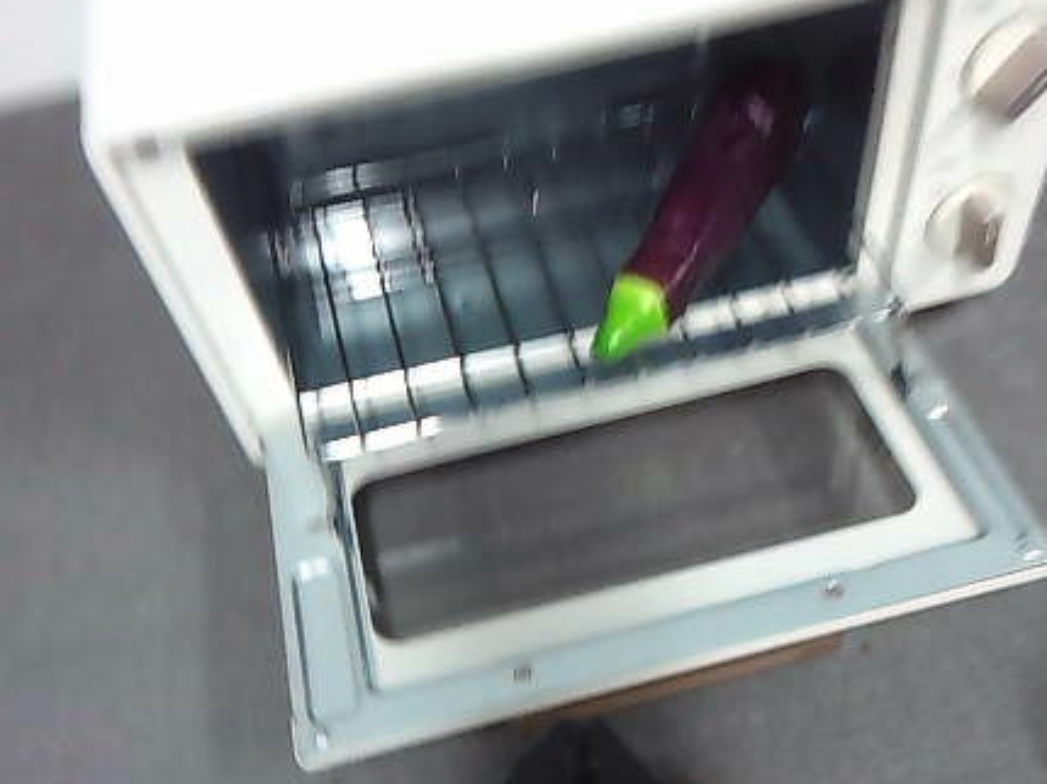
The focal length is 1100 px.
To get the eggplant at pixel (741, 149) over to the oven at pixel (383, 174), would it have to go right or left in the image?
Left.
Given a maximum jaw aperture of 89 mm, is the eggplant at pixel (741, 149) narrow enough to be grasped between the jaws? Answer yes or no.
Yes.
